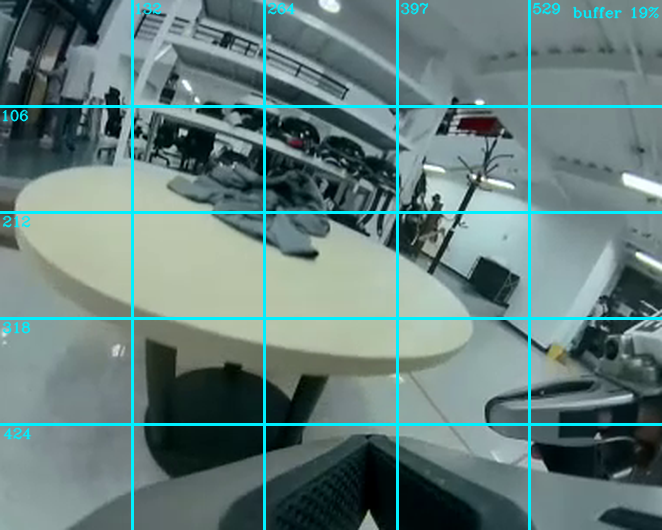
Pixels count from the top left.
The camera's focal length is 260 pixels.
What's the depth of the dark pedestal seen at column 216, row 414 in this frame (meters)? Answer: 0.84 metres
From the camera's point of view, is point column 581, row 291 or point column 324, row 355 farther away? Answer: Point column 581, row 291
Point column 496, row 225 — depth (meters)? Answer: 5.03 metres
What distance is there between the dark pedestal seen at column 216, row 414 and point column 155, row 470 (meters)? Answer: 0.30 metres
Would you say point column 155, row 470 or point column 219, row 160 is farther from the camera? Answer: Point column 219, row 160
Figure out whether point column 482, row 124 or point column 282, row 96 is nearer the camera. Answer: Point column 282, row 96
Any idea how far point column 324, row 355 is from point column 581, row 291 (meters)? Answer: 5.16 metres
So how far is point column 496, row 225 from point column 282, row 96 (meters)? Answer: 5.01 metres
